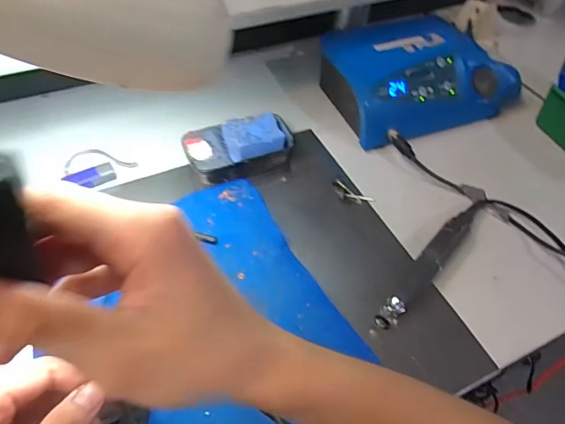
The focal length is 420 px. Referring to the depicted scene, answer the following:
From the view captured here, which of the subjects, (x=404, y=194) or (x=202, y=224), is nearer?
(x=202, y=224)

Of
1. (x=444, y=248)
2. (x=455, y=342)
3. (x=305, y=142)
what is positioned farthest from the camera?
(x=305, y=142)

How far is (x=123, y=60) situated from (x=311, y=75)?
51.5cm

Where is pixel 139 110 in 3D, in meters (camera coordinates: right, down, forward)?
(-0.200, -0.140, 0.587)

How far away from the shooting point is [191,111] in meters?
0.59

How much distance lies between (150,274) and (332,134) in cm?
45.0

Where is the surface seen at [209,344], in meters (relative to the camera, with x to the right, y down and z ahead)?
(-0.030, 0.054, 0.167)

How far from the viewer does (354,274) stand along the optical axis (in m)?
0.43

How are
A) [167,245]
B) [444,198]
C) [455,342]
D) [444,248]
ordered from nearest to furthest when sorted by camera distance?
[167,245] → [455,342] → [444,248] → [444,198]

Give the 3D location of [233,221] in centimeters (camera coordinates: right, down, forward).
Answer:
(-5.4, 1.1, 46.1)

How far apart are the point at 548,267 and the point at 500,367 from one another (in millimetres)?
141

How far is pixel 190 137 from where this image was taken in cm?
50.5

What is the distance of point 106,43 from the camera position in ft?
0.57

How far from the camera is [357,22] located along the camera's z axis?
24.60 inches

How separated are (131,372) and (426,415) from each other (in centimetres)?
15.9

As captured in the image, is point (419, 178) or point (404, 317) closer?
point (404, 317)

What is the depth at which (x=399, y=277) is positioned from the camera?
0.42 metres

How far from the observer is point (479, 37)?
74.5 cm

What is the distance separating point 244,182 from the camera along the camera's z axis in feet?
1.64

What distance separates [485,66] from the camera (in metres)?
0.57

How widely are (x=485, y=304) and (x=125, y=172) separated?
42.8 cm

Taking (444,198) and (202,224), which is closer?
(202,224)

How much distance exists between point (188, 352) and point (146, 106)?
498 mm
